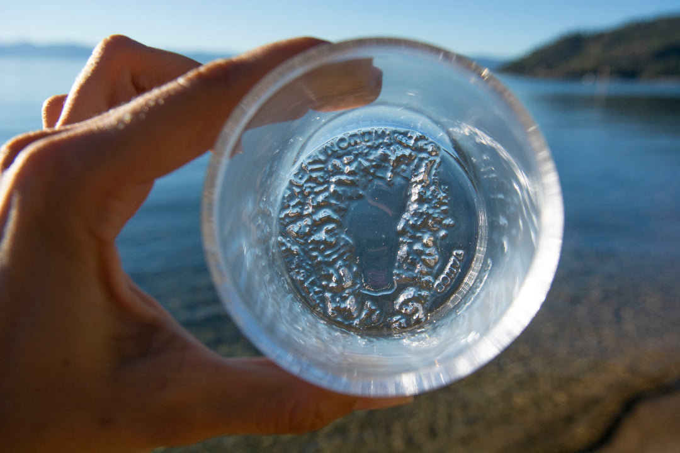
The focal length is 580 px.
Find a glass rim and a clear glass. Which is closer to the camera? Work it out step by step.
Glass rim: pixel (478, 347), depth ≈ 12.3 cm
Clear glass: pixel (382, 218), depth ≈ 16.6 cm
Comparison: 12.3 < 16.6
Answer: glass rim
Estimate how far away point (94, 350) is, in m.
0.131
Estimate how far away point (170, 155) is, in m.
0.135
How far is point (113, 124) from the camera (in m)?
0.129
